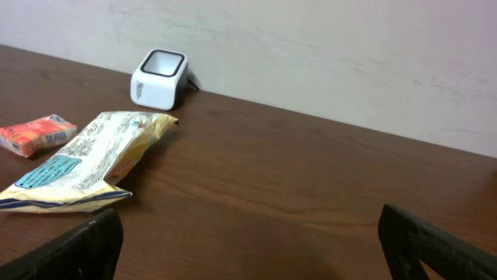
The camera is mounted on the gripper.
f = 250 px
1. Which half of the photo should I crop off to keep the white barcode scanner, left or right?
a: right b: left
a
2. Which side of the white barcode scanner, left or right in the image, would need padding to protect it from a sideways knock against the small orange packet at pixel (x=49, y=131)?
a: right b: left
b
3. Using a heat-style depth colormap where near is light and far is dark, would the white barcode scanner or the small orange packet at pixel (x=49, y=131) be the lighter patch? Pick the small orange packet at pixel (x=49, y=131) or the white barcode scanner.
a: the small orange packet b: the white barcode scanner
a
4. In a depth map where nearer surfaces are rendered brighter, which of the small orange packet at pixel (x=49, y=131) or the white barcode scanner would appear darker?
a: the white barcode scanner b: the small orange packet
a
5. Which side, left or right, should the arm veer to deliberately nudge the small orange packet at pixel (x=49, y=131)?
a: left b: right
a
